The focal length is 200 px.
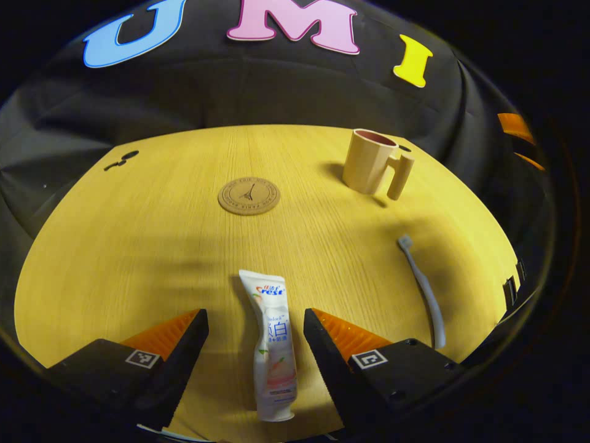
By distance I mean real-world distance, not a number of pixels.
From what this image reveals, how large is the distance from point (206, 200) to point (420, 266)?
12.58 inches

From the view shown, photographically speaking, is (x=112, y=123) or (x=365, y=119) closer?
(x=112, y=123)

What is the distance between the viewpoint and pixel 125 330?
0.111 metres

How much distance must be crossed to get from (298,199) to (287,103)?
38.4cm

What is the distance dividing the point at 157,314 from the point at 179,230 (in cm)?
12.2

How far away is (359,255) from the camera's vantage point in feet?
0.744

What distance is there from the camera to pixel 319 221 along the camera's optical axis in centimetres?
25.9

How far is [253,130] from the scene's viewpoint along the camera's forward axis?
0.480m

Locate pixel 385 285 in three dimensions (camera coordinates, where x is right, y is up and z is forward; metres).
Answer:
(0.108, -0.080, 0.200)

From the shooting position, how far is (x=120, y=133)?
0.351 meters

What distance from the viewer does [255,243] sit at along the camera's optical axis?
220 mm

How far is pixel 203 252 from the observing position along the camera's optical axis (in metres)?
0.200

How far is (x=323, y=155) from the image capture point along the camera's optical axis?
40.6 cm

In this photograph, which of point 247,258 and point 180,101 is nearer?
point 247,258

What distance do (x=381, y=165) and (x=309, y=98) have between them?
14.19 inches

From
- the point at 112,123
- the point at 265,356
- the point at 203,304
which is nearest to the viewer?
the point at 265,356

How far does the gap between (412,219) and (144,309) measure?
0.401 metres

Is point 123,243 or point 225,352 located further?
point 123,243

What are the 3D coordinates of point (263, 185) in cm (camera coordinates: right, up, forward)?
(-4.8, 6.4, 29.8)

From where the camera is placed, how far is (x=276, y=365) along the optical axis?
0.376ft

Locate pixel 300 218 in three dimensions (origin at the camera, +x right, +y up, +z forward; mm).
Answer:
(8, 5, 259)

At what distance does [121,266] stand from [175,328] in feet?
0.485

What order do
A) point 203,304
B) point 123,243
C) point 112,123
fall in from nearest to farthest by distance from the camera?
point 203,304 → point 123,243 → point 112,123
